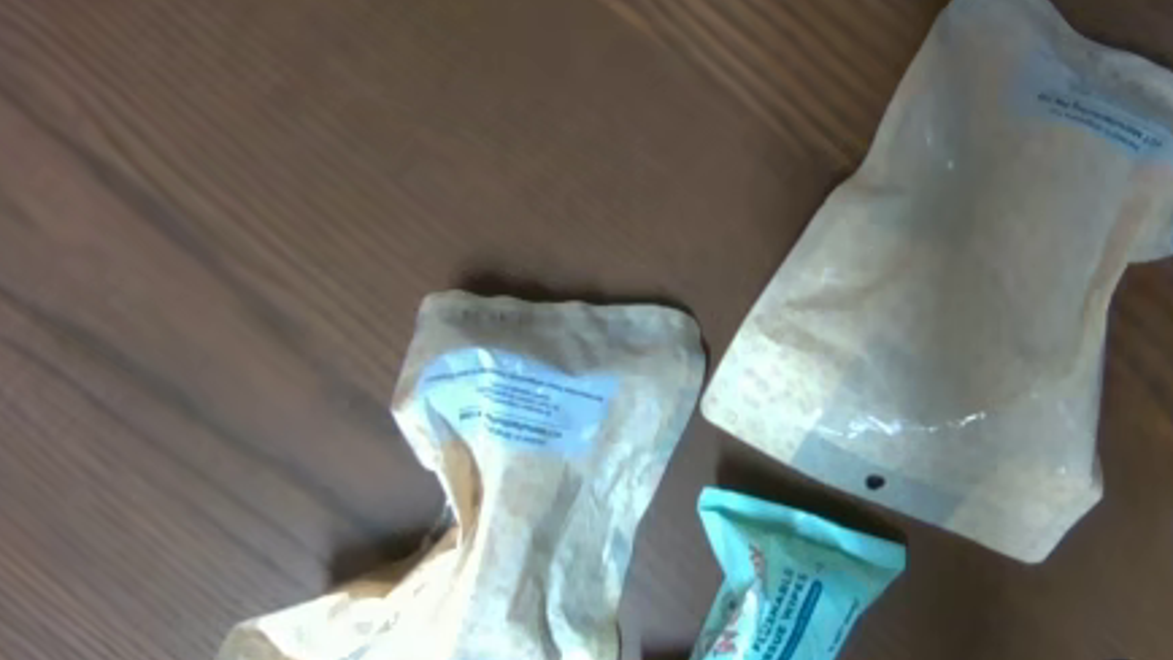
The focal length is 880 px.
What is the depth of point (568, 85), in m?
0.370
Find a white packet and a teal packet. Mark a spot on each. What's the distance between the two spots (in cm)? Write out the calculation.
White packet: at (1058, 169), depth ≈ 32.0 cm
Teal packet: at (809, 569), depth ≈ 32.6 cm
Difference in the image plane ≈ 17.3 cm
Depth difference = 32.6 − 32.0 = 0.6 cm
Total distance = √(difference in the image plane² + depth difference²) = √(17.3² + 0.6²) = 17.3 cm
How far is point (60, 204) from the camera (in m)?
0.369
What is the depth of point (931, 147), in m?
0.346
